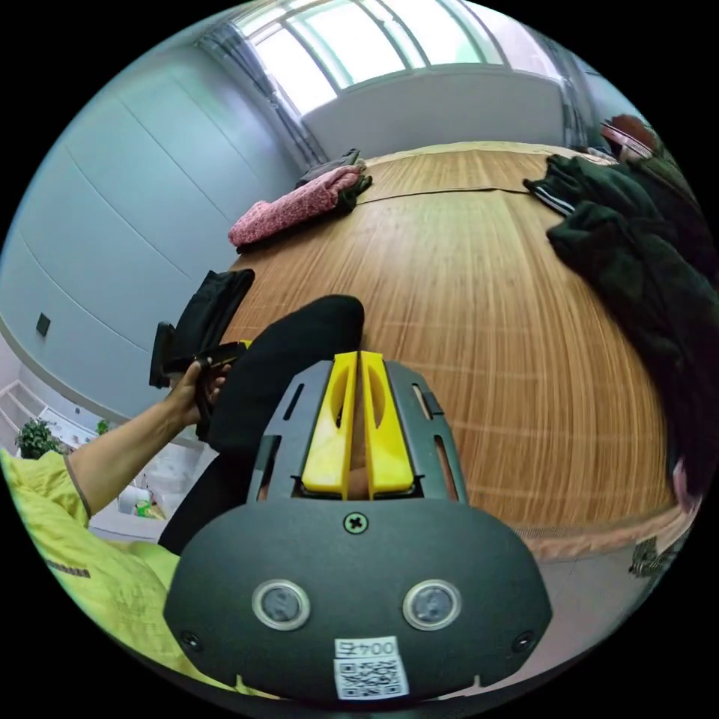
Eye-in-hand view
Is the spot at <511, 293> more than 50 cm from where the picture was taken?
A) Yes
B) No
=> B
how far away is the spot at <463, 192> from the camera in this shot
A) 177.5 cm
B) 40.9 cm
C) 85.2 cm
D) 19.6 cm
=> B
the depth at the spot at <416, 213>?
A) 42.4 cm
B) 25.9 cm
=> A
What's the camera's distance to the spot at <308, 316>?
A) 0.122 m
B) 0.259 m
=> B
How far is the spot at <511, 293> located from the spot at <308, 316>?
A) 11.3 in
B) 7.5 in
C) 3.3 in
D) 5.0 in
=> A
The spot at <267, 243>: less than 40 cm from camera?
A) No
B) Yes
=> A
